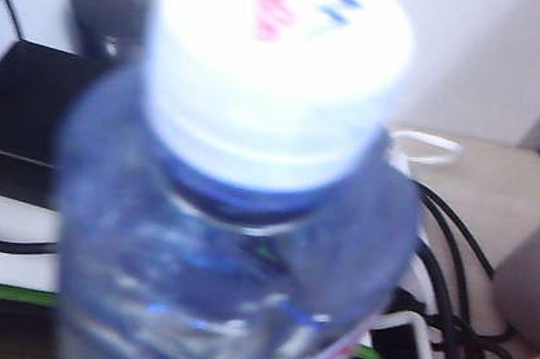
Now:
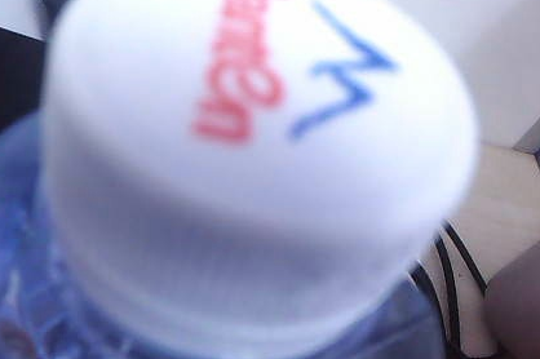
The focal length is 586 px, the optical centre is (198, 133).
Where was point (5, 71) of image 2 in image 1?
[47, 82]
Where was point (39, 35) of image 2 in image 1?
[75, 50]
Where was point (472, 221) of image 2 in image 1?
[480, 216]
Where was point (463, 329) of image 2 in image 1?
[472, 312]
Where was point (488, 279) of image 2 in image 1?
[496, 265]
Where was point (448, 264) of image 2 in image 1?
[458, 254]
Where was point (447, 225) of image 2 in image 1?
[454, 216]
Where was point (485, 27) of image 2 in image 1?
[482, 32]
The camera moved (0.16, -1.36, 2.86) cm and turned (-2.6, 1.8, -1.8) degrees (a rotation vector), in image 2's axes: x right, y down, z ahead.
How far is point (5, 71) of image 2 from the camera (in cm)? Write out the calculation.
Same point in image 1: (47, 82)
Lens distortion: small
Corrected for the turn = (47, 82) rotated by (2.6, -1.8, 1.8) degrees = (28, 49)
Disparity in x = 28 - 5 = 23 px
Pixels from centre = 28 - 198 = -170 px
Depth = (focal length · move right - pixels from centre · move ahead) / disparity = (586 · 0.16 - (-170) · 2.86) / 23 = (93.76 - (-486.2)) / 23 = 579.96 / 23 = 25.2 cm
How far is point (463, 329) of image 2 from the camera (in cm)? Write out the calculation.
Same point in image 1: (472, 312)
Lens distortion: small
Corrected for the turn = (472, 312) rotated by (2.6, -1.8, 1.8) degrees = (441, 289)
Disparity in y = 289 - 329 = -40 px
Pixels from centre = 289 - 133 = 156 px
Depth = (focal length · move down - pixels from centre · move ahead) / disparity = (586 · (-1.36) - 156 · 2.86) / (-40) = (-796.96 - 446.16) / (-40) = -1243.12 / (-40) = 31.1 cm
